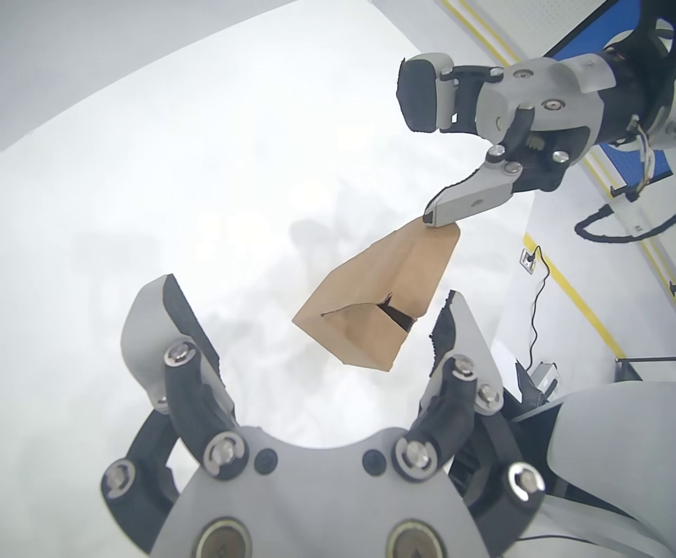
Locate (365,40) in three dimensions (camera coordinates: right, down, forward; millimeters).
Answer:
(75, -435, 428)

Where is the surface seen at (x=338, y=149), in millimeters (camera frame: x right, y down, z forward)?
(21, -188, 350)

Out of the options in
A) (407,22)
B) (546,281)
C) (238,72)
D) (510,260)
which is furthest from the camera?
(407,22)

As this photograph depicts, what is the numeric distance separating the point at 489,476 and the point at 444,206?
12.6 centimetres

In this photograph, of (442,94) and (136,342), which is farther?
(442,94)

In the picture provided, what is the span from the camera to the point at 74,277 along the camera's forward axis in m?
0.203

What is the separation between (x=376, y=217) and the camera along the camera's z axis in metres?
0.353

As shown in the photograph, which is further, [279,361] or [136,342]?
[279,361]

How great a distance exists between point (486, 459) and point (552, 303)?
194.7 cm

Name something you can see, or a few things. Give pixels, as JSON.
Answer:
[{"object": "floor socket", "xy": [525, 261]}, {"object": "black cable", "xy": [533, 319]}]

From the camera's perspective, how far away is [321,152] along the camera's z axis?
0.337 m

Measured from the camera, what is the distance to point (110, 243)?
0.219 m

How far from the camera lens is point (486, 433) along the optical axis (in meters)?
0.073

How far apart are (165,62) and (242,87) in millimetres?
89

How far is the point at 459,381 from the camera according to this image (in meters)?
0.076

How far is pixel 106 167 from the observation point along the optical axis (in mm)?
228

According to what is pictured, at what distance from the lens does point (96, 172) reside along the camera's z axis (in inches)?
8.81

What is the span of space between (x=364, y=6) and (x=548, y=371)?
1658mm
